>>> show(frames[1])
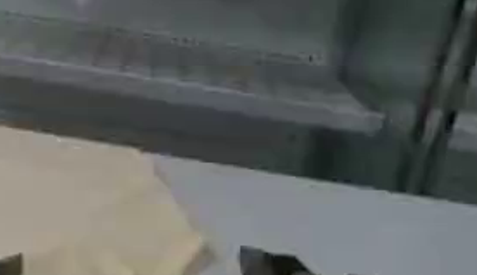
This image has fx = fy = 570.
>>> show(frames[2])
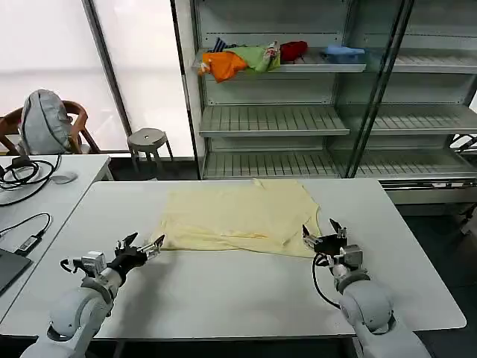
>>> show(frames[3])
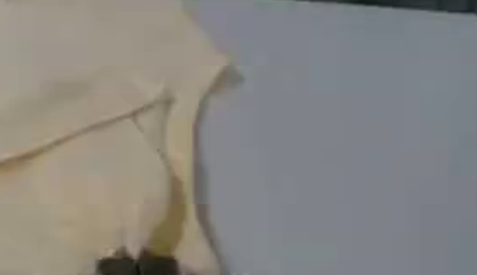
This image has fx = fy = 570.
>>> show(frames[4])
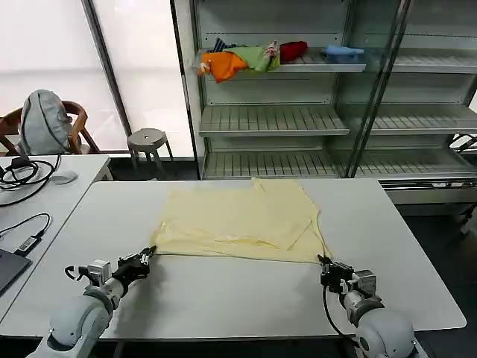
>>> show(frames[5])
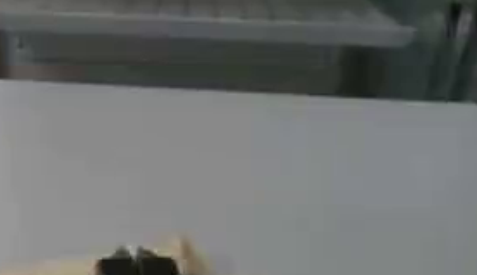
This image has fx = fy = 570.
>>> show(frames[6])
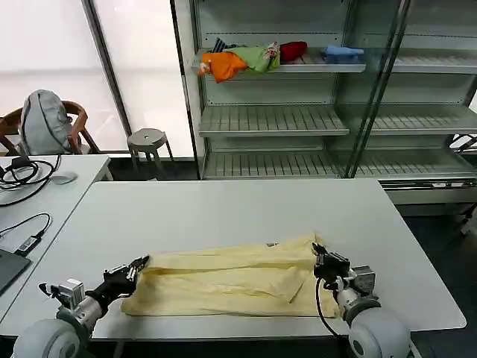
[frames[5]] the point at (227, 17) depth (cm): 111
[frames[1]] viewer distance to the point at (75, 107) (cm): 136
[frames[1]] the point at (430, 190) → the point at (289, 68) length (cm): 42
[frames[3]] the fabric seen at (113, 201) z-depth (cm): 26
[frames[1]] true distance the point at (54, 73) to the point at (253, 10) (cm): 54
